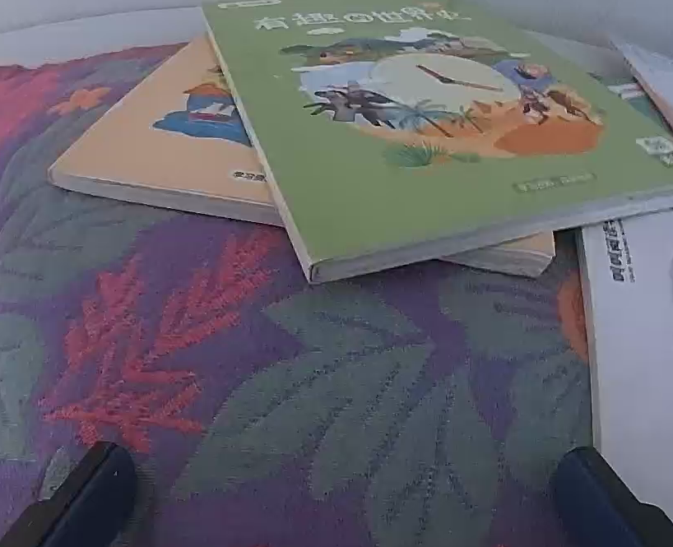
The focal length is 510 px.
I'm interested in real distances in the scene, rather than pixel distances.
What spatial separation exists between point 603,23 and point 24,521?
0.405 m

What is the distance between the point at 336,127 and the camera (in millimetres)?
164

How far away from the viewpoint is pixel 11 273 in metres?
0.140

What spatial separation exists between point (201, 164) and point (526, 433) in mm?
127

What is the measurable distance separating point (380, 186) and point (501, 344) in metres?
0.055

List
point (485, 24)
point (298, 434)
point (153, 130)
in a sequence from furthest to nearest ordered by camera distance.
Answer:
point (485, 24), point (153, 130), point (298, 434)

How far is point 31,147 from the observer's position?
181 millimetres

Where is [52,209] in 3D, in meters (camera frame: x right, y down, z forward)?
(-0.100, -0.024, 0.157)

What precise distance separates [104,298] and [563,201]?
5.47 inches

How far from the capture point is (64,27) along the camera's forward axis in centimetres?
30.0

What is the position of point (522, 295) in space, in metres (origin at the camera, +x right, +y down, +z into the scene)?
(0.054, 0.006, 0.140)

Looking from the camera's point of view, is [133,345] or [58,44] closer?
[133,345]

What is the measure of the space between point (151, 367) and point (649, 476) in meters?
0.130

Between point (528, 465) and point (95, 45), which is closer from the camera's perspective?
point (528, 465)

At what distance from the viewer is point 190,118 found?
181mm

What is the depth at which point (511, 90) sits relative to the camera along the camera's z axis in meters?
0.192

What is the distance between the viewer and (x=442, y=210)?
0.136 m

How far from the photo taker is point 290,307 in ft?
0.445

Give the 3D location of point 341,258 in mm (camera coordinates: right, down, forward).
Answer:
(1, -4, 124)

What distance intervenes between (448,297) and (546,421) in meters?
0.044

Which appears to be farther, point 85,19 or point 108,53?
point 85,19

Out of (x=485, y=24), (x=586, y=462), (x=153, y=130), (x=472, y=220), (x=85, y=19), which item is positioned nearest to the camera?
(x=586, y=462)

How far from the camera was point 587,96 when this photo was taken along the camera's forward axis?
196mm
